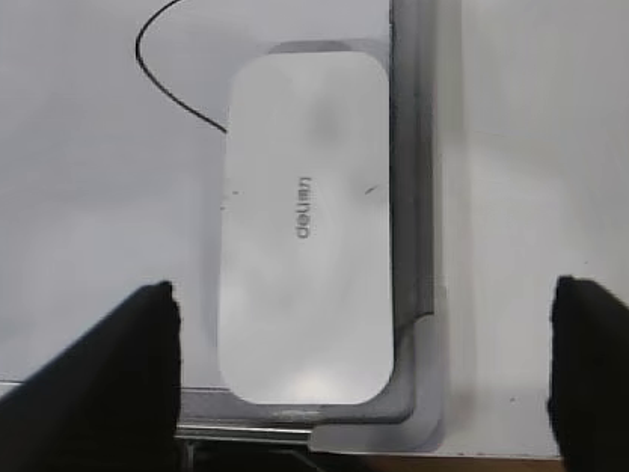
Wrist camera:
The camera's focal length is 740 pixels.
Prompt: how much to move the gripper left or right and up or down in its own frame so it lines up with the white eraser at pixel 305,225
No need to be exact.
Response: 2 cm to the left / 5 cm down.

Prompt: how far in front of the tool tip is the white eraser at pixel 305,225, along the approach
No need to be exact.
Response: Approx. 13 cm.

